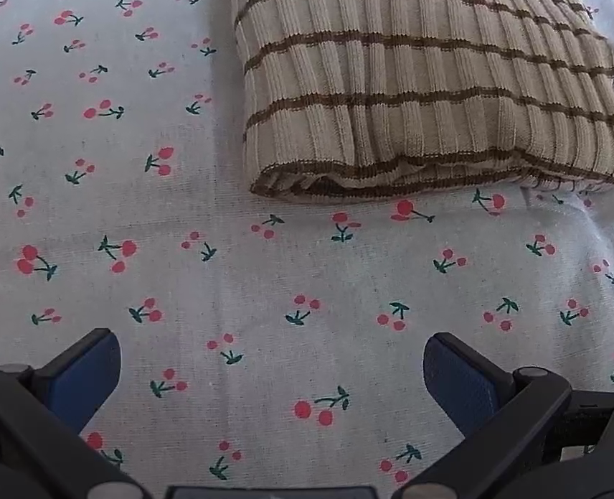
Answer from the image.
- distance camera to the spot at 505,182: 22 cm
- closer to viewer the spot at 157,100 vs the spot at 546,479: The spot at 546,479
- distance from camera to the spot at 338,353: 19 cm
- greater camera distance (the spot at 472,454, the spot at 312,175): The spot at 312,175
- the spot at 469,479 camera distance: 6 cm
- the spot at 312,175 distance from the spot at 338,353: 6 cm
